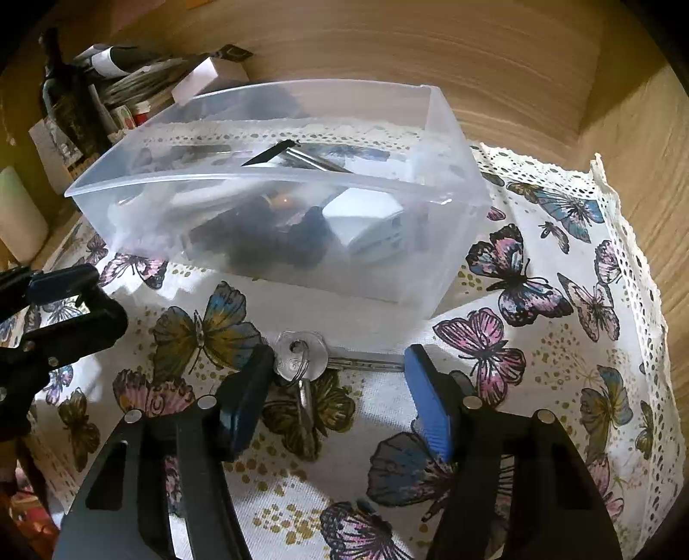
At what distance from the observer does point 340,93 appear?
0.597 ft

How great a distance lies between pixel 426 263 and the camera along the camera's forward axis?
0.10 meters

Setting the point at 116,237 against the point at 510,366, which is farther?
the point at 116,237

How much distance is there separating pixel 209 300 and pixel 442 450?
0.443ft

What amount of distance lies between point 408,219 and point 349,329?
6.5 cm

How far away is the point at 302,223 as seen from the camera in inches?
3.92

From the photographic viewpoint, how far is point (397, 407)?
107 mm

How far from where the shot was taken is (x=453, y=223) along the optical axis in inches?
3.17

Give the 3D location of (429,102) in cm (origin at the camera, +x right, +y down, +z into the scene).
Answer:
(7.4, -14.8, 16.8)

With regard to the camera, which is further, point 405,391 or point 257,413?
point 405,391

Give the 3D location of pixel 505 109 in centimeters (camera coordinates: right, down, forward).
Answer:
(19.9, -20.9, 21.5)

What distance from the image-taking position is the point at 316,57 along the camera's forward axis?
227 millimetres

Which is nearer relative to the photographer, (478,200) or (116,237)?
(478,200)

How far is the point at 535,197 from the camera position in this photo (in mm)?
189

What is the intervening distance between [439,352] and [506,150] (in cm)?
22.2

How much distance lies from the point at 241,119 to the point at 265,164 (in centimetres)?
9.6

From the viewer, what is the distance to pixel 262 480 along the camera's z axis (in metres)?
0.09
